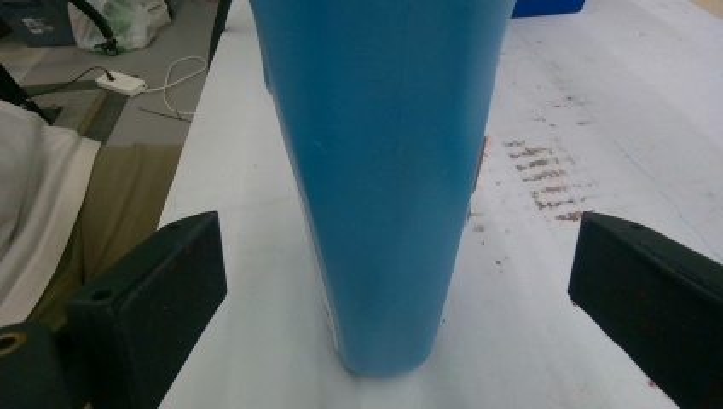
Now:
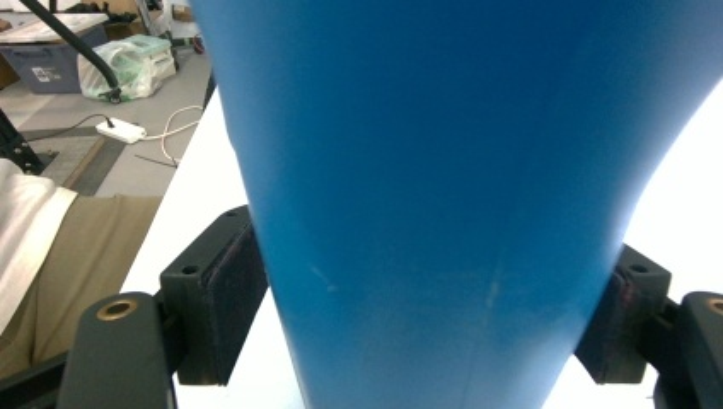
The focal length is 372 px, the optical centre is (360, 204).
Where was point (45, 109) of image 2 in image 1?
[42, 63]
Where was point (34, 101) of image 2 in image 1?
[30, 54]
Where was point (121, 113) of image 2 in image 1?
[119, 65]
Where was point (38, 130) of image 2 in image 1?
[39, 85]
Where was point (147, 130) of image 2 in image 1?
[147, 82]
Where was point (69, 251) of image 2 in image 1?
[102, 193]
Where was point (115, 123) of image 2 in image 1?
[114, 76]
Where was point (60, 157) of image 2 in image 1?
[65, 112]
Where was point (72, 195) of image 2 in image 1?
[97, 144]
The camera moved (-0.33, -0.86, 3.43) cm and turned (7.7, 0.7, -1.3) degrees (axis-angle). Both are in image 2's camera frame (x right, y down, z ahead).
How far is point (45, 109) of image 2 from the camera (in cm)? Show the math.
Match in image 1: (42, 63)
Lens distortion: small
With the camera's turn undone = (42, 63) rotated by (-7.7, -0.7, 1.3) degrees = (50, 110)
Shift in x = 50 - 45 = 5 px, too small to triangulate
Depth ≈ 166.3 cm
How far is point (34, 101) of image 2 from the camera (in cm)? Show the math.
Match in image 1: (30, 54)
Lens distortion: small
With the camera's turn undone = (30, 54) rotated by (-7.7, -0.7, 1.3) degrees = (40, 101)
Shift in x = 40 - 34 = 6 px, too small to triangulate
Depth ≈ 172.6 cm
